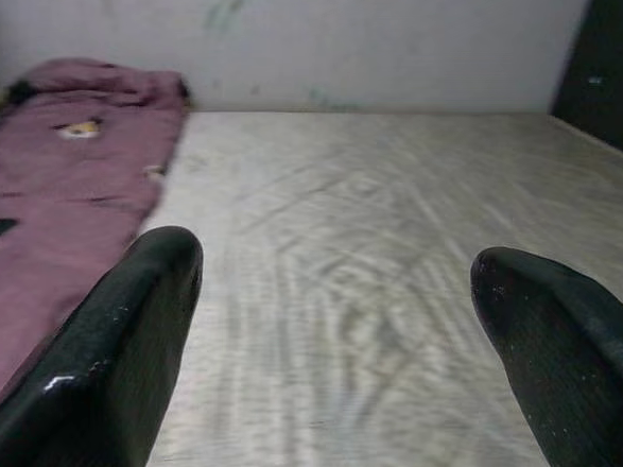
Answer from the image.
- If I drew a straight line from the surface at (x=351, y=387) to the surface at (x=171, y=81), how long would it be?
A: 101 centimeters
B: 195 centimeters
C: 377 centimeters
D: 52 centimeters
- A
- Could you work out the distance between the surface at (x=249, y=269) and the surface at (x=141, y=308)?
A: 63 centimeters
B: 32 centimeters
C: 17 centimeters
- A
- how about the surface at (x=171, y=81), is it farther than 200 centimeters from the camera
A: Yes
B: No
- B
- Range to the surface at (x=359, y=254)?
A: 74 centimeters
B: 130 centimeters
- A
- Determine the additional camera distance of the surface at (x=249, y=269) over the surface at (x=218, y=437).
A: 11 centimeters
B: 24 centimeters
- B
